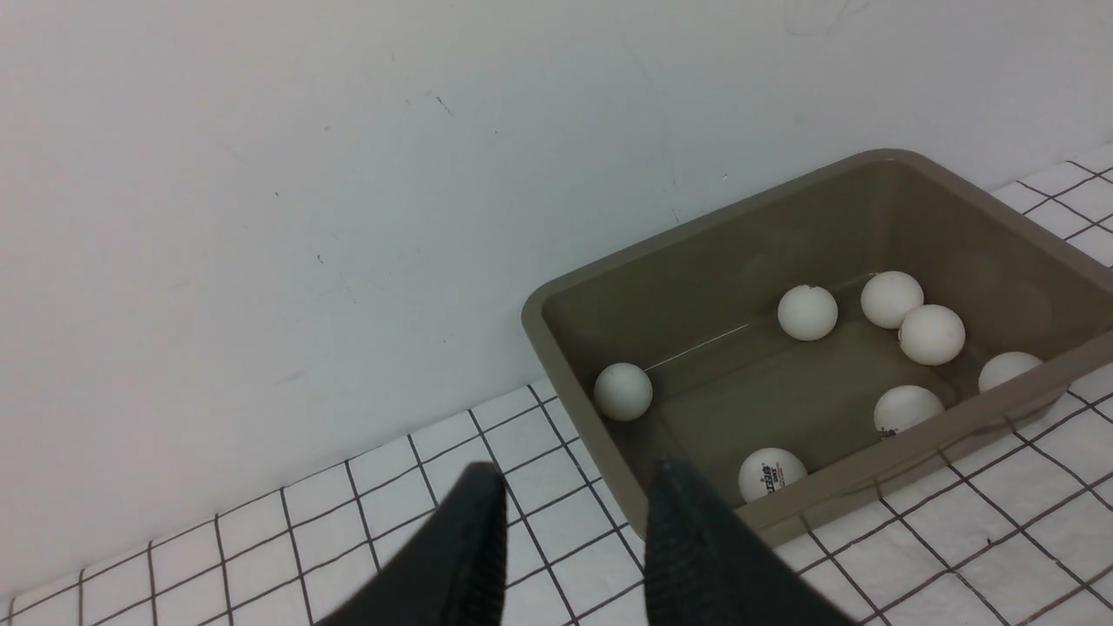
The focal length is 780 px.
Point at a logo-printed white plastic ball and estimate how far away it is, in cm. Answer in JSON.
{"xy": [770, 470], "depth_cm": 45.4}
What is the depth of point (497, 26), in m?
0.430
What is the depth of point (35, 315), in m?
0.437
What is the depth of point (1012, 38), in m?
0.561
